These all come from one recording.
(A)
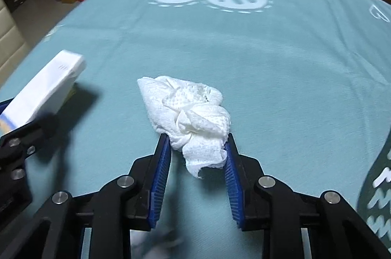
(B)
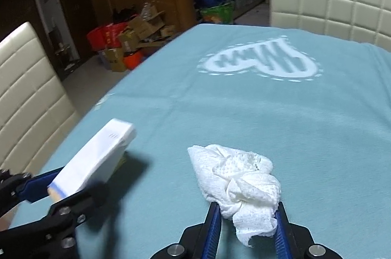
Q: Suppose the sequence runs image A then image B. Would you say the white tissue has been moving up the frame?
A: no
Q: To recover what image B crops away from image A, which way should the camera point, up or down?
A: down
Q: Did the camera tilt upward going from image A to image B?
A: yes
